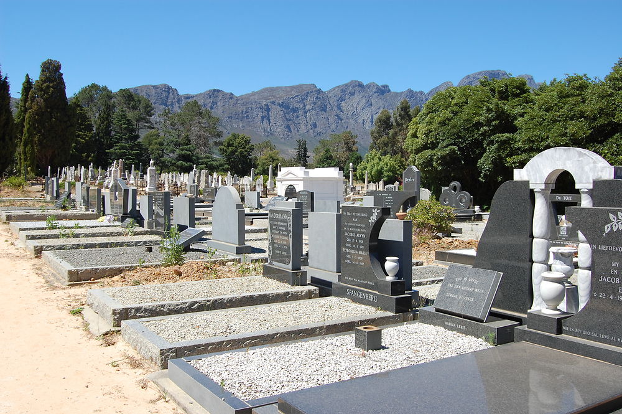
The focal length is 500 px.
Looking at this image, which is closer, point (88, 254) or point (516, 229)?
point (516, 229)

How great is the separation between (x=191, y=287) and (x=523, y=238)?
4.62m

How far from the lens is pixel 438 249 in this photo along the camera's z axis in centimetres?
1245

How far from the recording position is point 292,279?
25.6 ft

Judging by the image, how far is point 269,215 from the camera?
8.62 metres

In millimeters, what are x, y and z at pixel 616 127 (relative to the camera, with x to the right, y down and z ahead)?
(12366, -3195, 20234)

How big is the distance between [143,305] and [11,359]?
1.53 metres

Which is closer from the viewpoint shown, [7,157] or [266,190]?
[7,157]

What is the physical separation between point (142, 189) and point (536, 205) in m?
37.1

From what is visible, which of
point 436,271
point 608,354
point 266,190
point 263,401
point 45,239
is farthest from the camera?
point 266,190

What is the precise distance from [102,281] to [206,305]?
3017mm

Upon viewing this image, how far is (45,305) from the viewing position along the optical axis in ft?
23.7

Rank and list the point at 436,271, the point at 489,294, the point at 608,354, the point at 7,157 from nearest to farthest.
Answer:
1. the point at 608,354
2. the point at 489,294
3. the point at 436,271
4. the point at 7,157

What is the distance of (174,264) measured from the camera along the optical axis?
31.2 ft

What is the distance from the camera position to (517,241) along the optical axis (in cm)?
586

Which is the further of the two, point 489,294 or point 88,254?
point 88,254

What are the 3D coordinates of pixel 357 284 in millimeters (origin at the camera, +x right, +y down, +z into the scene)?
(657, 1094, 7094)

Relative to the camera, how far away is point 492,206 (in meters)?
6.15

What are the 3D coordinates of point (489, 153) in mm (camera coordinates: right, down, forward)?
(9507, -2844, 26594)

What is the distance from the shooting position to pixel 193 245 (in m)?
12.2

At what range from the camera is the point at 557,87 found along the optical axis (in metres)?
22.9

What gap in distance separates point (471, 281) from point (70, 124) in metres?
47.0

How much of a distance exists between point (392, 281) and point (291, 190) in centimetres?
1943
